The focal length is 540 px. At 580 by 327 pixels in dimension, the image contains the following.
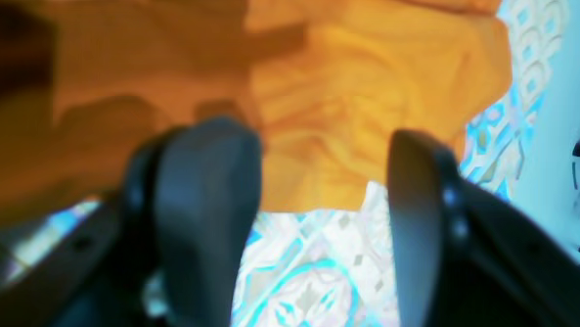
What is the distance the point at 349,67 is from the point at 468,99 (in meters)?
0.09

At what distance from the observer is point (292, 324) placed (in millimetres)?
292

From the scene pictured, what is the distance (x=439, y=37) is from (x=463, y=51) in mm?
18

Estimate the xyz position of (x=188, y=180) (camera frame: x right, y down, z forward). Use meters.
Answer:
(-0.016, 0.003, 0.085)

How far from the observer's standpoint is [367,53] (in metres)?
0.23

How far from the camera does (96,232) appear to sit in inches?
3.34

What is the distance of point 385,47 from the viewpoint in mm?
237

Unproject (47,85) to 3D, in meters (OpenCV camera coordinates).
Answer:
(-0.078, -0.025, 0.175)

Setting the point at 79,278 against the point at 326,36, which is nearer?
the point at 79,278

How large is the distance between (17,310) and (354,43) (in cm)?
18.5

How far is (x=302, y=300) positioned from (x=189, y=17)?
17.0 centimetres

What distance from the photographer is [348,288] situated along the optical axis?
0.31 metres

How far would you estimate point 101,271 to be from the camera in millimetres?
77

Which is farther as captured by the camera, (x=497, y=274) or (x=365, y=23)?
(x=365, y=23)

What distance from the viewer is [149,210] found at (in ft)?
0.29

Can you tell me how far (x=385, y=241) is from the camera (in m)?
0.32

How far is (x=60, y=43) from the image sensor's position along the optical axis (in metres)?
0.17

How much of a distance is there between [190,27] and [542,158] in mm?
346

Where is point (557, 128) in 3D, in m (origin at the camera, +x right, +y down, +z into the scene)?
(0.217, -0.028, 0.433)

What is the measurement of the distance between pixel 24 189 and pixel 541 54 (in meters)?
0.34

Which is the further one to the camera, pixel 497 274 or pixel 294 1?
pixel 294 1
